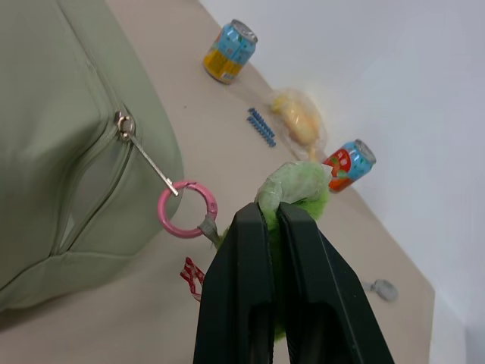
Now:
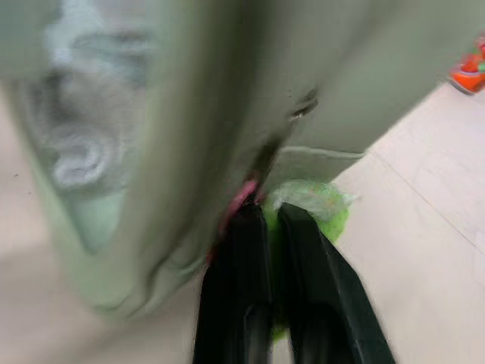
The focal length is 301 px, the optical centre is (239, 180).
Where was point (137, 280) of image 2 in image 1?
out of view
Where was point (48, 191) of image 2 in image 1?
out of view
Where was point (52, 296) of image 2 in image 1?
out of view
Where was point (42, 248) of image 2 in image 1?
out of view
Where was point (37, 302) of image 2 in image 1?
out of view
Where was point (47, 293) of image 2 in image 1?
out of view
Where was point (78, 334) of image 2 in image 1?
out of view
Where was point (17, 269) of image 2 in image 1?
out of view
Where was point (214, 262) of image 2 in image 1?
on the gripper
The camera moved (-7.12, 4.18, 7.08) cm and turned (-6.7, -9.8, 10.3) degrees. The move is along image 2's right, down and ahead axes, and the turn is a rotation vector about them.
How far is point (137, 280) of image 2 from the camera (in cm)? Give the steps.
Match in image 1: out of view, so can't triangulate
Depth by eye ≈ 9.2 cm
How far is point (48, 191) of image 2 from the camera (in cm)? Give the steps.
Match in image 1: out of view, so can't triangulate
Depth by eye ≈ 11.9 cm
